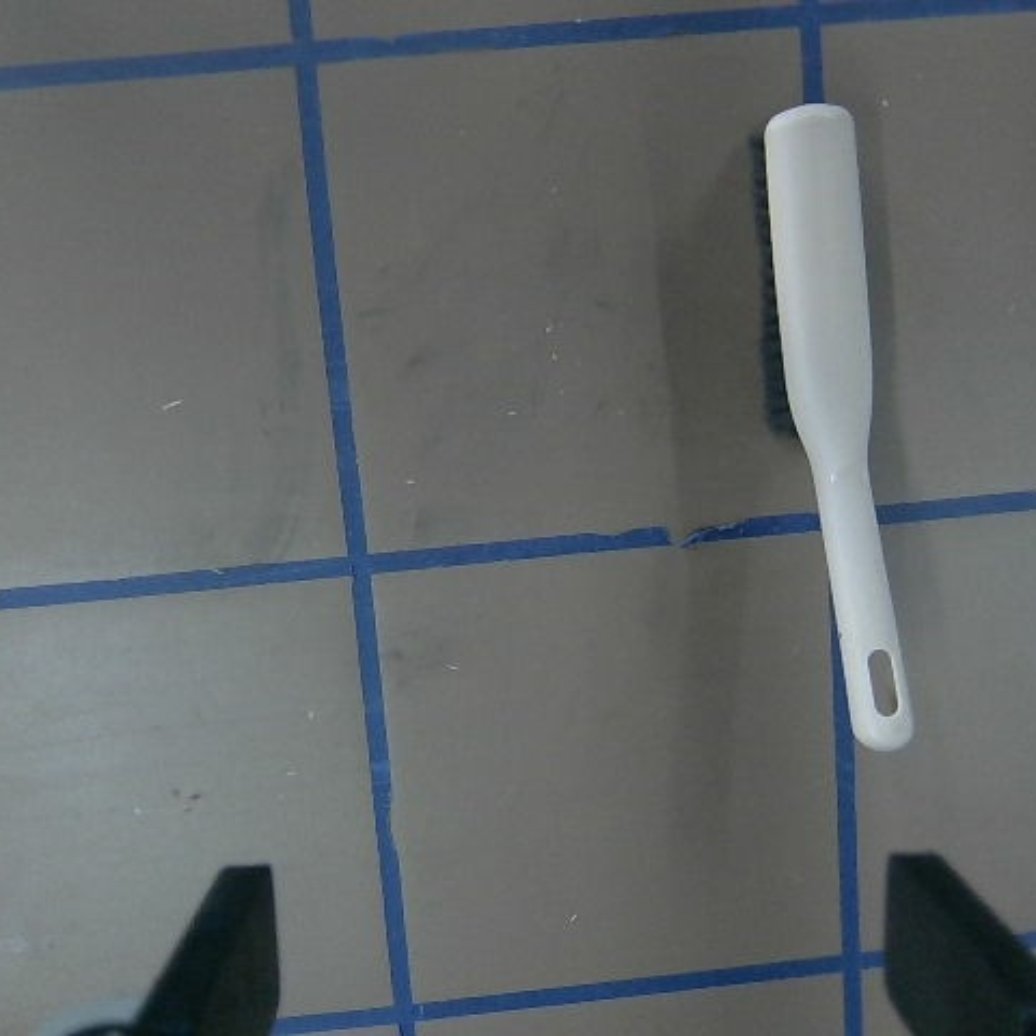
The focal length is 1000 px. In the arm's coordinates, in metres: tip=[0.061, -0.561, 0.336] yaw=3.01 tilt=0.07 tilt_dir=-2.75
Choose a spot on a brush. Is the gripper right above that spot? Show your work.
Brush: pixel (812, 242)
Spot straight below the gripper: (489, 591)
Error right in the image ≈ 0.138 m
Error up in the image ≈ 0.154 m
Image right, in the arm's axes = (cos(yaw), sin(yaw)) = (cos(3.01), sin(3.01)) = (-0.991, 0.131)
Image up, in the arm's axes = (-sin(yaw), cos(yaw)) = (-0.131, -0.991)
Move = error right × image right + error up × image up = 0.138 × (-0.991, 0.131) + 0.154 × (-0.131, -0.991) = (-0.157, -0.135) m
Target = tip + move = (0.061, -0.561) + (-0.157, -0.135) = (-0.096, -0.696) m
Distance to move = √((-0.157)² + (-0.135)²) = 0.207 m
Lined up (within 0.02 m)? 0.207 ≥ 0.02, so no
